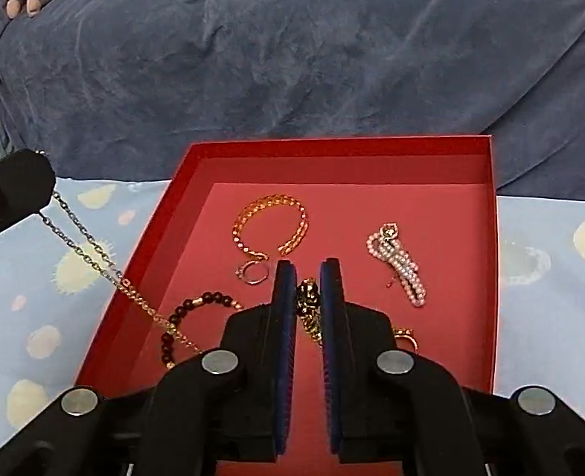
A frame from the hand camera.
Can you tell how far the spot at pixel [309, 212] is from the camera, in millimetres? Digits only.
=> 358
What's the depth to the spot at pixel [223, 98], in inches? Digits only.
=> 32.9
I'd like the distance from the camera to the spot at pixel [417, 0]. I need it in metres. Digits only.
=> 0.595
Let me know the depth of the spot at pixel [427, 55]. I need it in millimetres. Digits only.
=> 638
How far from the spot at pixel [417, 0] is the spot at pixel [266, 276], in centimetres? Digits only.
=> 50.1
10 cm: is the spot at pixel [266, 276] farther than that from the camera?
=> yes
